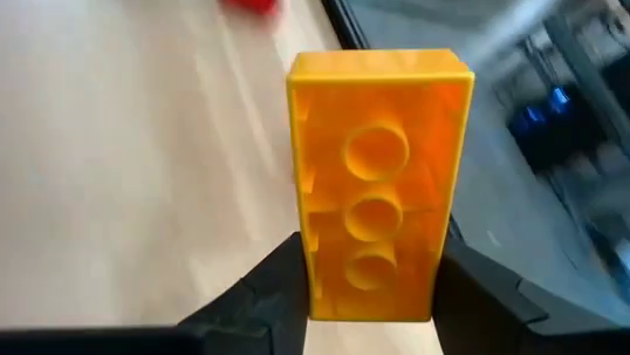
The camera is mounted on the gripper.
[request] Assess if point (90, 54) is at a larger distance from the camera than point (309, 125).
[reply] Yes.
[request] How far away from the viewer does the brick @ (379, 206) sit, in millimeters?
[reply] Approx. 79 mm.
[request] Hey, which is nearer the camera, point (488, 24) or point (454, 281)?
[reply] Point (454, 281).
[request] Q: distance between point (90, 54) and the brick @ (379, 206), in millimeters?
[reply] Approx. 296 mm.
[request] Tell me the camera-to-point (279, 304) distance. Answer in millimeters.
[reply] Approx. 65 mm.
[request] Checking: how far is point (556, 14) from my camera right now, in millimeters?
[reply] Approx. 2689 mm.
